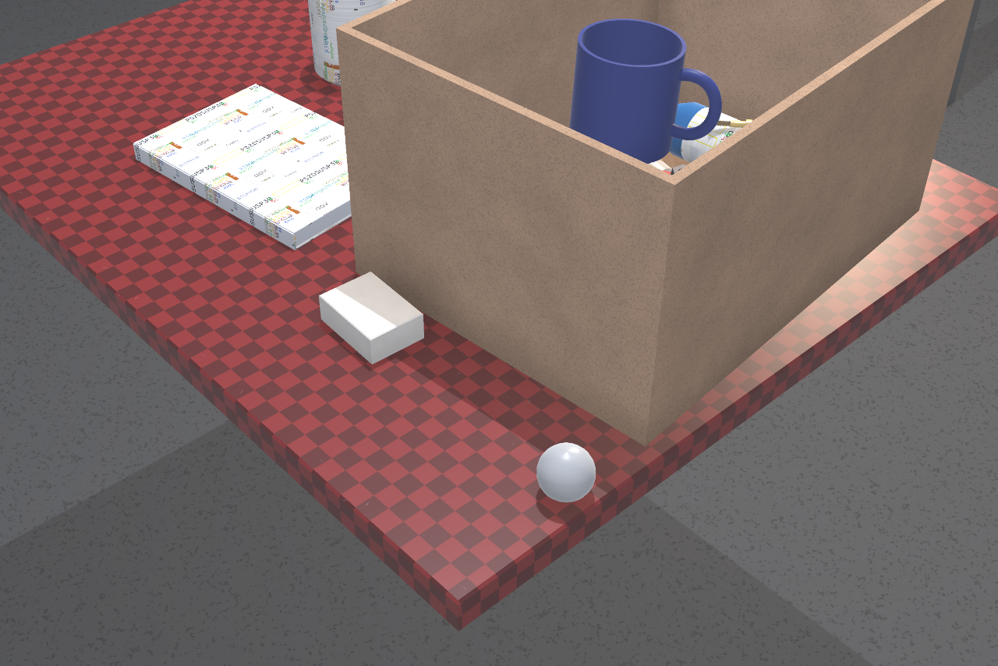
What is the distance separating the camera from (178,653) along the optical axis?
162.1 cm

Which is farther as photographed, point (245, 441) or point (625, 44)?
point (245, 441)

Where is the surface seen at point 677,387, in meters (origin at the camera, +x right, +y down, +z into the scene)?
(0.126, 0.039, 0.897)

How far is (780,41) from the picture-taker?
3.721ft

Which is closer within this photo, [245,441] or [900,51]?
[900,51]

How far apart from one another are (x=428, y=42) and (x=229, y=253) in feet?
0.822

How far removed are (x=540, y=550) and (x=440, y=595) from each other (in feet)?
0.243

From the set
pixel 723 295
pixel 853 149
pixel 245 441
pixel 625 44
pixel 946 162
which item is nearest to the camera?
pixel 723 295

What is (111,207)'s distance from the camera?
112.5cm

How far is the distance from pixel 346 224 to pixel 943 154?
178.6 centimetres

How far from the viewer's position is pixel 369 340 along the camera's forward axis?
95.1cm

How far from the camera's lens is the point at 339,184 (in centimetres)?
112.4

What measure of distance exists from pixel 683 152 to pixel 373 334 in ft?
1.217

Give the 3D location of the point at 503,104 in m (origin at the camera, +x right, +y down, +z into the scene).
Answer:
(0.003, -0.150, 0.832)

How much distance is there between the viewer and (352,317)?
3.179 feet

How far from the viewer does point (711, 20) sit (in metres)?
1.175

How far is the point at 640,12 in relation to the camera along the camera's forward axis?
1190mm

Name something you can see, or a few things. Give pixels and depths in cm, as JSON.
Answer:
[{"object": "mug", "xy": [635, 92], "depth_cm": 96.6}, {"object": "book", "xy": [259, 163], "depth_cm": 115.0}]
